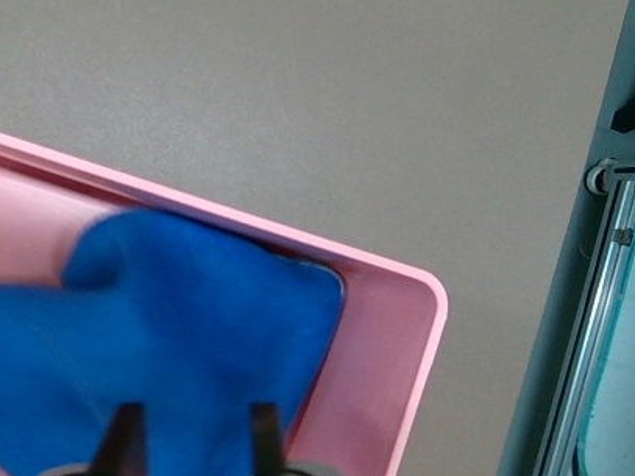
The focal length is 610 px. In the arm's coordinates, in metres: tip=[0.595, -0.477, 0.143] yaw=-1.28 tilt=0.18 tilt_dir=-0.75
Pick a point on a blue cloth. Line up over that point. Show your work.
Blue cloth: at (177, 316)
Going straight down, the gripper lands at: (174, 348)
Error right in the picture ≈ 0.001 m
Error up in the picture ≈ 0.014 m
Picture right, in the arm's axes = (cos(yaw), sin(yaw)) = (cos(-1.28), sin(-1.28)) = (0.287, -0.958)
Picture up, in the arm's axes = (-sin(yaw), cos(yaw)) = (0.958, 0.287)
Move = error right × picture right + error up × picture up = 0.001 × (0.287, -0.958) + 0.014 × (0.958, 0.287) = (0.014, 0.003) m
Goal = tip + move = (0.595, -0.477) + (0.014, 0.003) = (0.609, -0.474) m
Length of the move = √(0.014² + 0.003²) = 0.014 m
Lined up before moving (within 0.02 m)? 0.014 < 0.02, so yes
